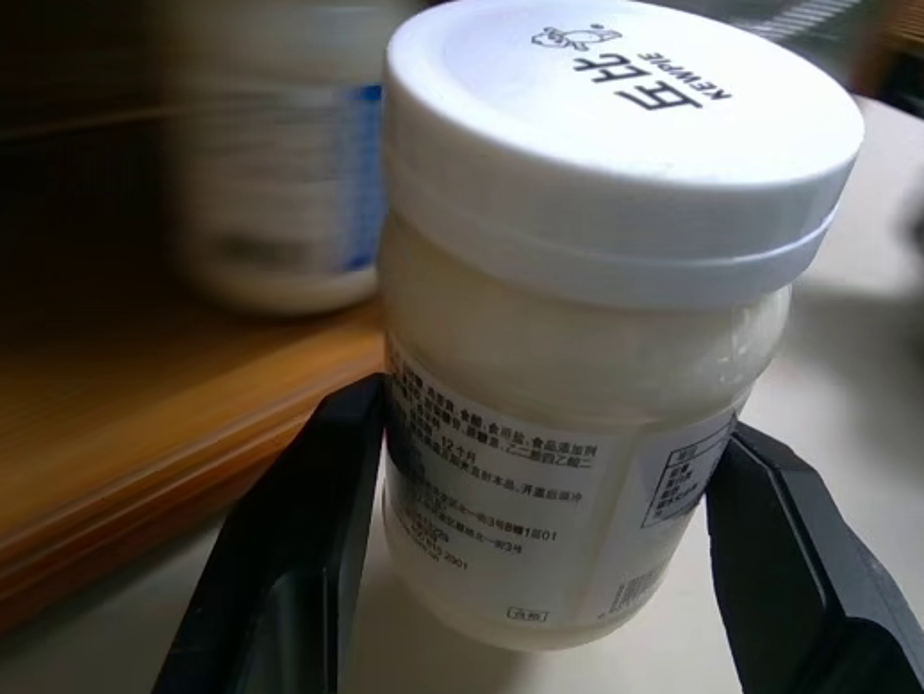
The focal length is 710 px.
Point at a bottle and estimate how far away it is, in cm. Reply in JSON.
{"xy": [593, 322], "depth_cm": 7.0}
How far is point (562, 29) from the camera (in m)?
0.086
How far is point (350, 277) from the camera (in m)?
0.169
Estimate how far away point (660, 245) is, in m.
0.063
